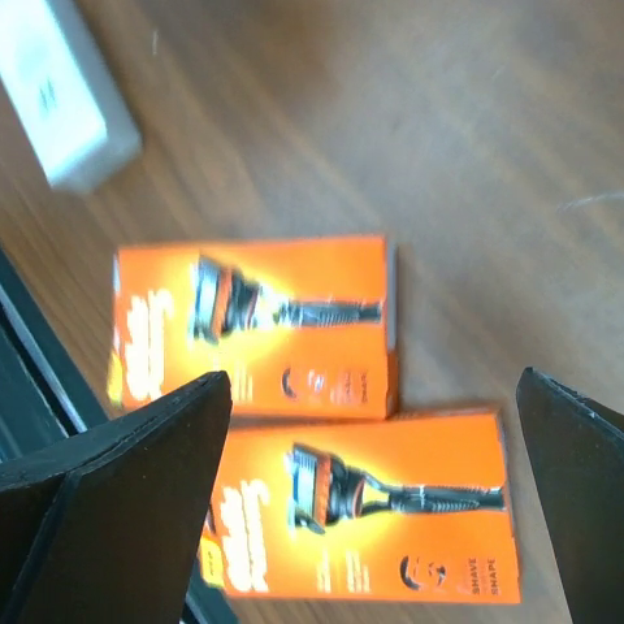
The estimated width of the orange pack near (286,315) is 10.0 cm.
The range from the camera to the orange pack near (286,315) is 29.4 cm.
